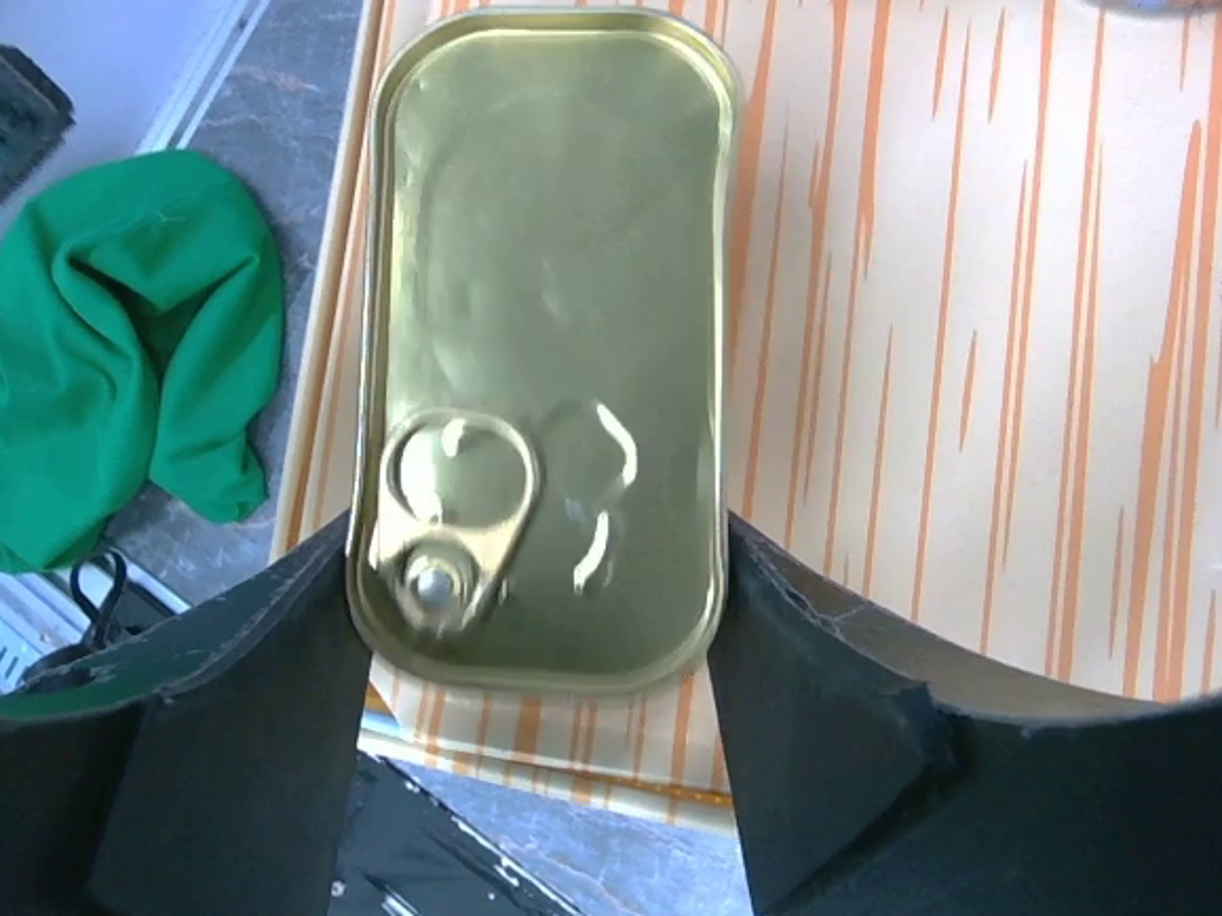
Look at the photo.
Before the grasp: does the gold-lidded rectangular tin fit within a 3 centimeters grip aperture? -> nope
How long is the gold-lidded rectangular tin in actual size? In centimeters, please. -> approximately 10.2 centimeters
